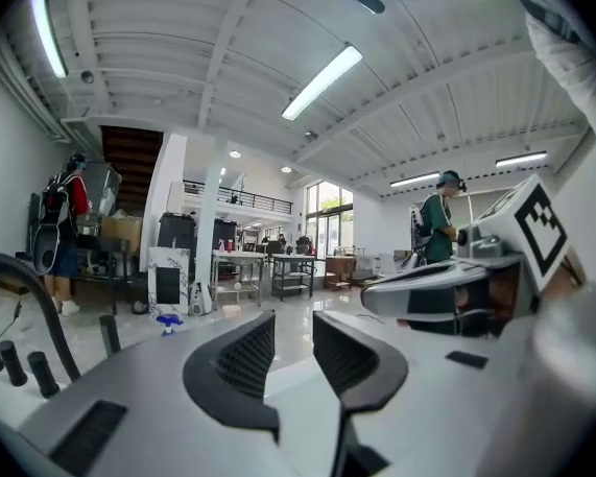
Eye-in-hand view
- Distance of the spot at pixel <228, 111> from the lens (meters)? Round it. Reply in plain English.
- Judging by eye, the spot at pixel <228, 111> is 1.9 m from the camera.
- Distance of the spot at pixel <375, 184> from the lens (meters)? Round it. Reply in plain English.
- The photo places the spot at pixel <375, 184> at a depth of 4.3 m.
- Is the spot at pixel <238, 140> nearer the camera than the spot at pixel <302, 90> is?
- no
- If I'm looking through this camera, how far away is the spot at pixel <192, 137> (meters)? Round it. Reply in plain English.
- The spot at pixel <192, 137> sits 2.1 m from the camera.
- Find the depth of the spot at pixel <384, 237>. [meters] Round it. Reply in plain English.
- From where the picture was taken, the spot at pixel <384, 237> is about 4.8 m away.
